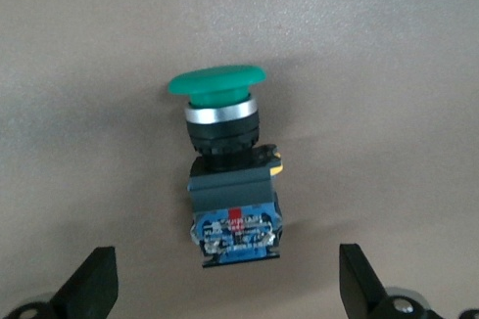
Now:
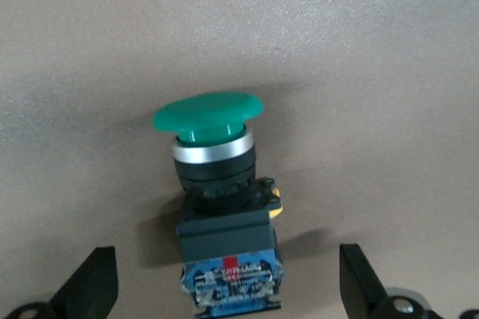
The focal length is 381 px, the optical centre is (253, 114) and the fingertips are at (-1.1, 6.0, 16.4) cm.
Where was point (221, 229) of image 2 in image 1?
[227, 184]
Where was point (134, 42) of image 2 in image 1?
[152, 20]
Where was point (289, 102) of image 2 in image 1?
[291, 76]
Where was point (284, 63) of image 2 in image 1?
[286, 40]
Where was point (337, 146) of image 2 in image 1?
[337, 127]
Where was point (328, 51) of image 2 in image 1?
[326, 29]
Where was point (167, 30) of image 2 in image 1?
[181, 9]
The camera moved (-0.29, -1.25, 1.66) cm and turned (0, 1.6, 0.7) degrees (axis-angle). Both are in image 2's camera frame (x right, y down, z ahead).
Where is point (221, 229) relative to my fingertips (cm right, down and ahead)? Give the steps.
Same point in image 1: (227, 184)
Lens distortion: small
Corrected for the turn = (227, 184) rotated by (0, -1.6, -0.7) degrees = (217, 185)
Shift in y = 185 − 229 = -44 px
Pixels from centre = 185 − 114 = 71 px
Depth = (focal length × move down − pixels from centre × move ahead) / shift = (381 × (-1.25) − 71 × 1.66) / (-44) = (-476.25 − 117.86) / (-44) = -594.11 / (-44) = 13.5 cm
Right of the camera = (x − centre x) × depth / focal length = (221 − 253) × 13.5 / 381 = -1.1 cm
Down from the camera = (y − centre y) × depth / focal length = (229 − 114) × 13.5 / 381 = 4.1 cm
Offset = (right, down, depth) − fingertips = (-1.1, 4.1, 13.5) − (-1.1, 6.0, 16.4) = (0.0, -1.9, -2.9) cm
Between the fingers? no
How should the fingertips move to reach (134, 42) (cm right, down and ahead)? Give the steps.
Same point in image 1: (152, 20)
Lens distortion: small
Corrected for the turn = (152, 20) rotated by (0, -1.6, -0.7) degrees = (139, 21)
Shift in y = 21 − 42 = -21 px
Pixels from centre = 21 − 114 = -93 px
Depth = (focal length × move down − pixels from centre × move ahead) / shift = (381 × (-1.25) − (-93) × 1.66) / (-21) = (-476.25 − (-154.38)) / (-21) = -321.87 / (-21) = 15.3 cm
Right of the camera = (x − centre x) × depth / focal length = (134 − 253) × 15.3 / 381 = -4.8 cm
Down from the camera = (y − centre y) × depth / focal length = (42 − 114) × 15.3 / 381 = -2.9 cm
Offset = (right, down, depth) − fingertips = (-4.8, -2.9, 15.3) − (-1.1, 6.0, 16.4) = (-3.7, -8.9, -1.1) cm
Between the fingers? no
